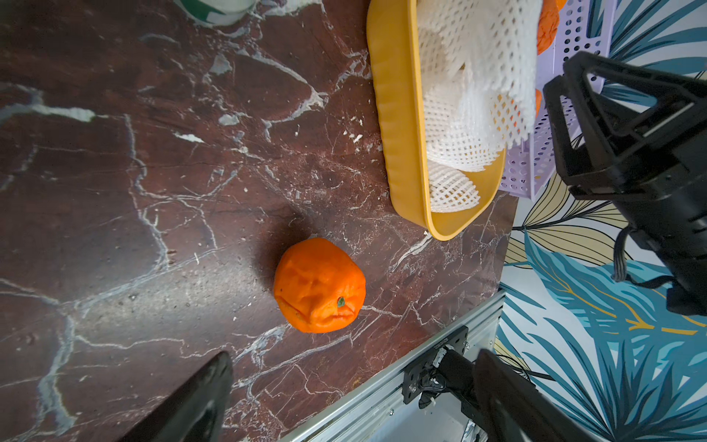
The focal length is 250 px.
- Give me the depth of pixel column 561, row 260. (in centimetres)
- Roughly 56.7 centimetres.
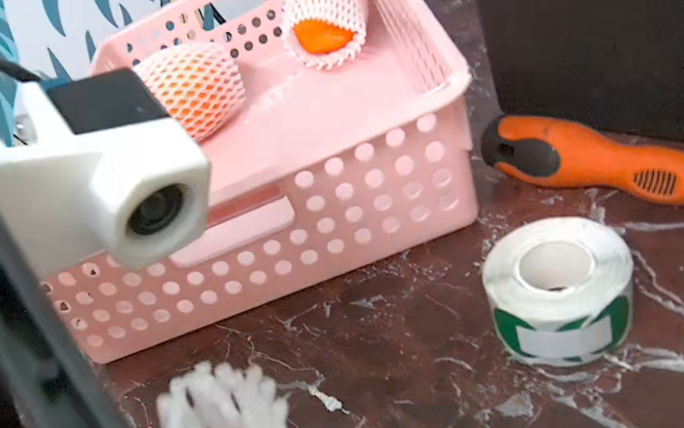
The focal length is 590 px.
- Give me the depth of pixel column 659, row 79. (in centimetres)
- Roughly 29.7 centimetres.
